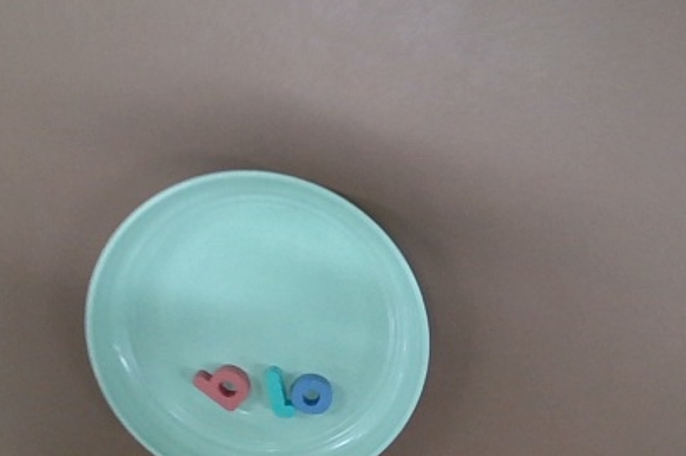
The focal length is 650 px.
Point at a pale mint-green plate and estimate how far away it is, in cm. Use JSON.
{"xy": [255, 272], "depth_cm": 37.9}
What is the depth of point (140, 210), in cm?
35.2
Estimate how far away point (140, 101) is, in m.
0.362
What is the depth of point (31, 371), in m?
0.416
